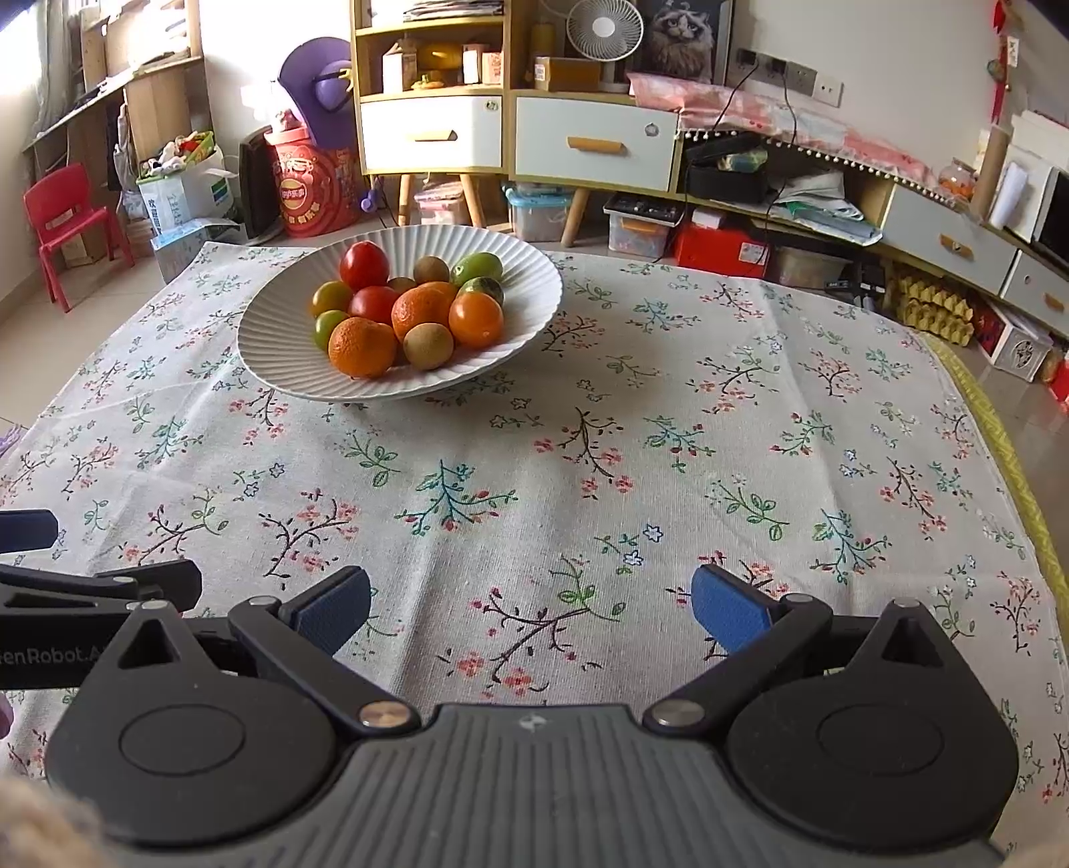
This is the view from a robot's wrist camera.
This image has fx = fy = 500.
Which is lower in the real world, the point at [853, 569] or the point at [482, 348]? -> the point at [853, 569]
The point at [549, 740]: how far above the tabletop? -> 0.126 meters
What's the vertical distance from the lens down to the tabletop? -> 0.187 meters
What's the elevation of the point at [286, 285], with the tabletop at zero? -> 0.040 meters
